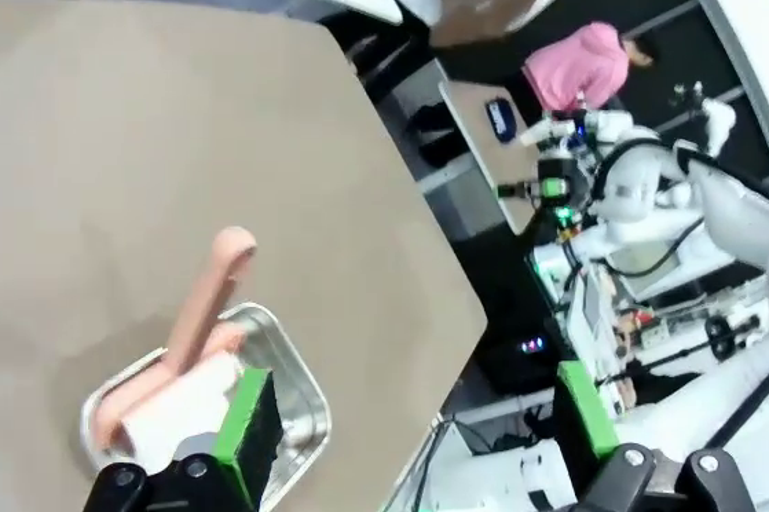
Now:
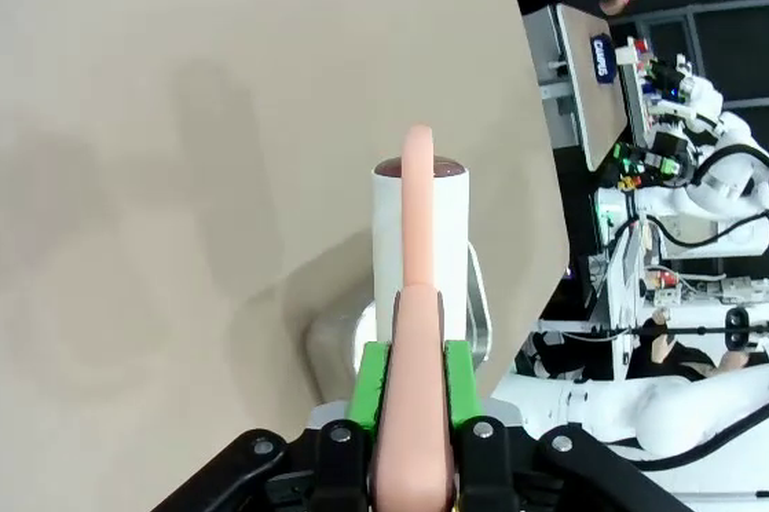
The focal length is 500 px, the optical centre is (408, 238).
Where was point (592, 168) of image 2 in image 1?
[518, 232]
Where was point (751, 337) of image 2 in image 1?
[737, 339]
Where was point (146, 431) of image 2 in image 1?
out of view
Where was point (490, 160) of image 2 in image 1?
[335, 230]
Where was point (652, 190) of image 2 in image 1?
[588, 233]
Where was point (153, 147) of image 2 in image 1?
out of view
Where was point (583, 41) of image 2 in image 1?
[478, 110]
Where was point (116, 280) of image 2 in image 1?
out of view
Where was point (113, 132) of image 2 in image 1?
out of view
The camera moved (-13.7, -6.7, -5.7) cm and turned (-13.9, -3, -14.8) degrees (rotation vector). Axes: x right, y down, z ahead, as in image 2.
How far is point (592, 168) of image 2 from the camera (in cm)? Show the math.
Match in image 1: (518, 232)
Lens distortion: too large to triangulate
Depth ≈ 166.4 cm
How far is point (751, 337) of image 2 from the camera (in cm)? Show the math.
Match in image 1: (737, 339)
Lens distortion: too large to triangulate
Depth ≈ 149.8 cm
